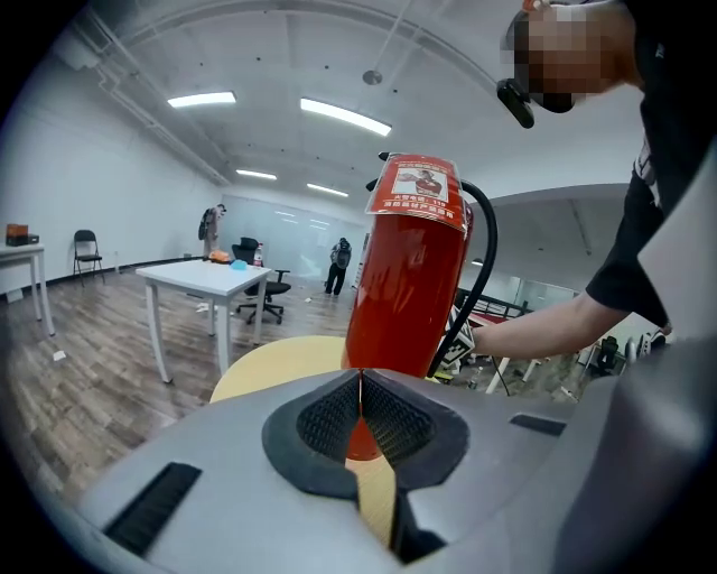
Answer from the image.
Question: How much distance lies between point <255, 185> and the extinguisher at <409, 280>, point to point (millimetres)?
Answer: 6844

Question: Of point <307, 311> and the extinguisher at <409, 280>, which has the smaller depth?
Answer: extinguisher at <409, 280>

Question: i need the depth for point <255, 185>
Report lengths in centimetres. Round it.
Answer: 481

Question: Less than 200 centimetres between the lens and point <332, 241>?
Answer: no

